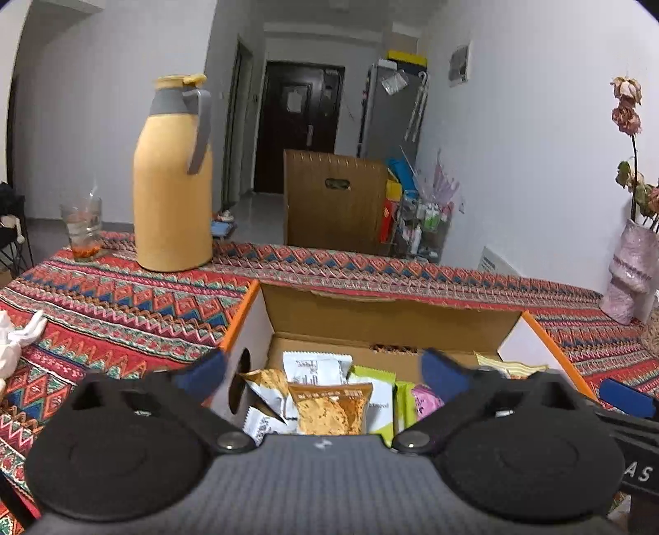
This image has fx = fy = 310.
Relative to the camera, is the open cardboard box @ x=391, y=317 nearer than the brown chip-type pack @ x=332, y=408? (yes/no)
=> no
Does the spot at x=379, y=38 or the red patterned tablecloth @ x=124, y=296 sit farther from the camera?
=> spot at x=379, y=38
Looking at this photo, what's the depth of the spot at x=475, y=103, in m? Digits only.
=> 1.55
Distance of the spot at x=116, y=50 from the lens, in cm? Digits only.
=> 177
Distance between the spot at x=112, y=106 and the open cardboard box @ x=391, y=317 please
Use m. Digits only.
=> 3.10
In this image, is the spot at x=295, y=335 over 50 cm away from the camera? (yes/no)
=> no
